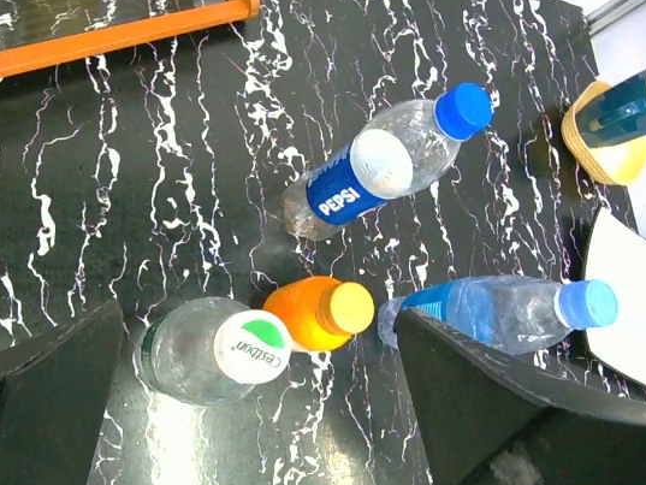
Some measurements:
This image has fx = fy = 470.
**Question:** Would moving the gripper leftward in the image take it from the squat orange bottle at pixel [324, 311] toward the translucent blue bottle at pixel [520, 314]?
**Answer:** no

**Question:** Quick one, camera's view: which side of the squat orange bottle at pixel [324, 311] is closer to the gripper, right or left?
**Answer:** left

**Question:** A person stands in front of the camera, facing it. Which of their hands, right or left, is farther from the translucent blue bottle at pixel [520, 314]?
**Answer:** right

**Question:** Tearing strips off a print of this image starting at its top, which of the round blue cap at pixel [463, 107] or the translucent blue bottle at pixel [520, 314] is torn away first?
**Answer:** the round blue cap

